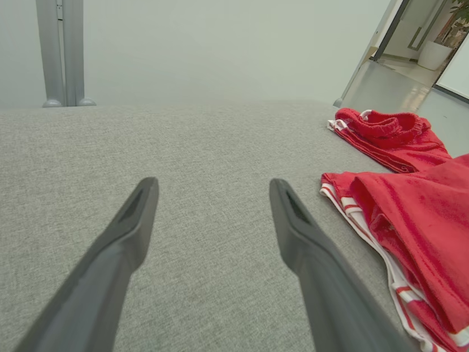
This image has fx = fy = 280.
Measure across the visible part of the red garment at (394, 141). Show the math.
True size ≈ 16.2 cm
Opposite edges: (342, 138), (444, 145)
Size in the image = √((444 − 342)² + (145 − 138)²) = 102 px
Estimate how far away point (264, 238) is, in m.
0.217
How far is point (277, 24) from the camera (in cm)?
75.0
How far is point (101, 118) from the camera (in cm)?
32.1
